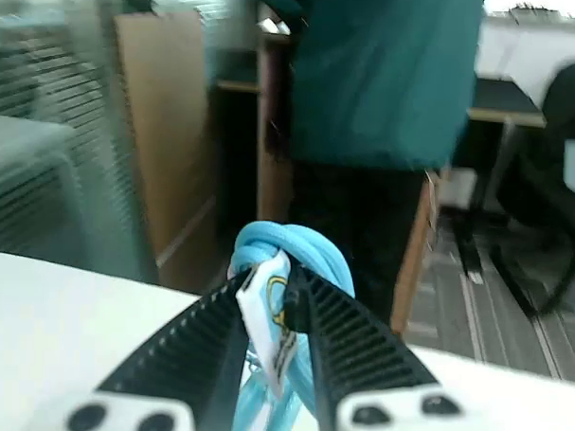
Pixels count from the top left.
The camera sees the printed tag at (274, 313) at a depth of 12.9 centimetres.
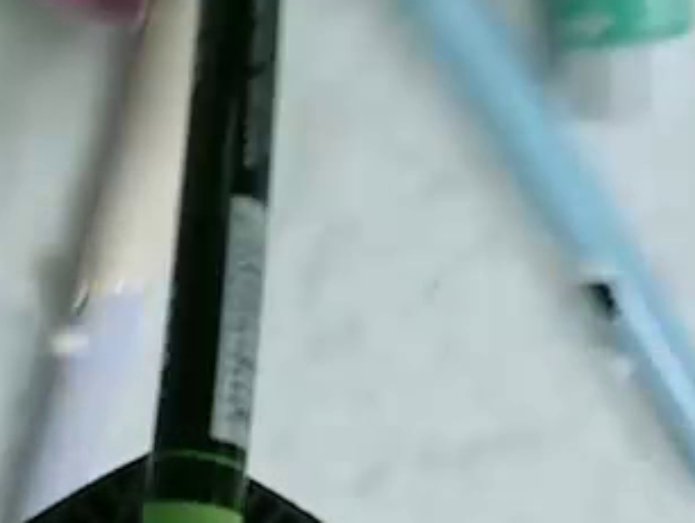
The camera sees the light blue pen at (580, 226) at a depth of 18.2 centimetres.
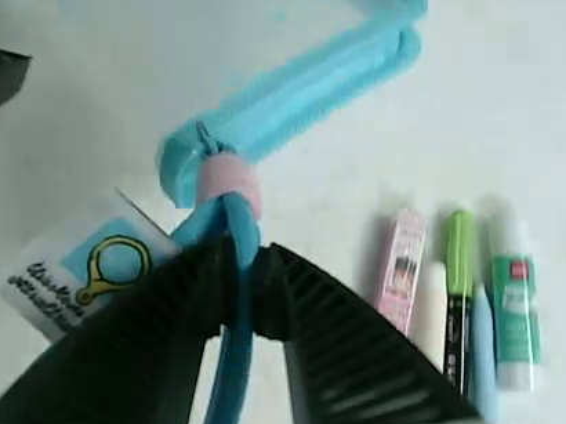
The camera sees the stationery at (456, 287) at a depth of 30.1 centimetres.
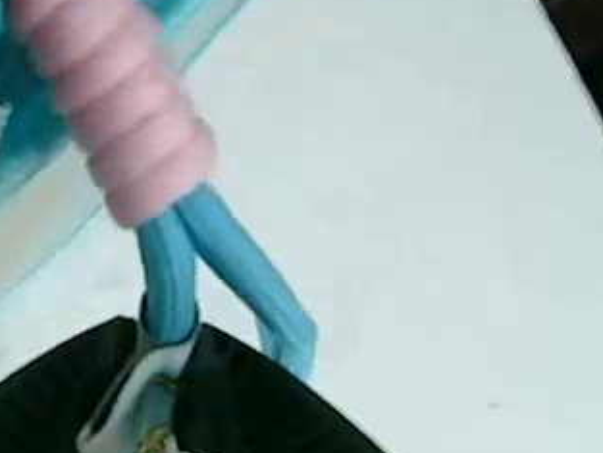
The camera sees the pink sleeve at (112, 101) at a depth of 11.2 centimetres.
